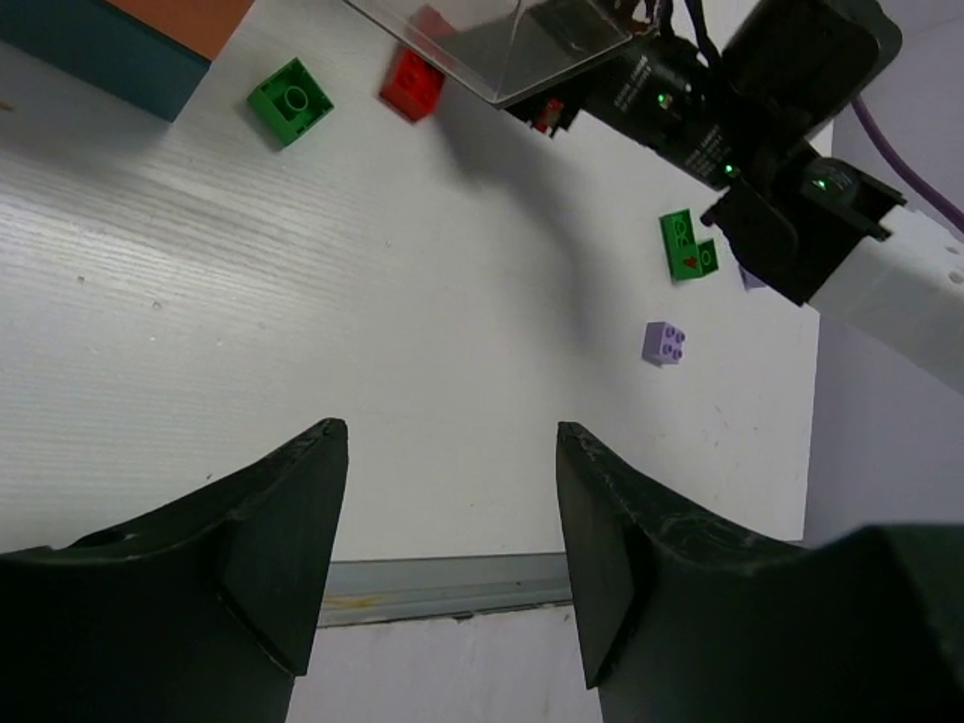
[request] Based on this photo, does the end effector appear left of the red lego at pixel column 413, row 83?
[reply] No
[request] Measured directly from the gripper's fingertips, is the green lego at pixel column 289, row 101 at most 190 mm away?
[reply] No
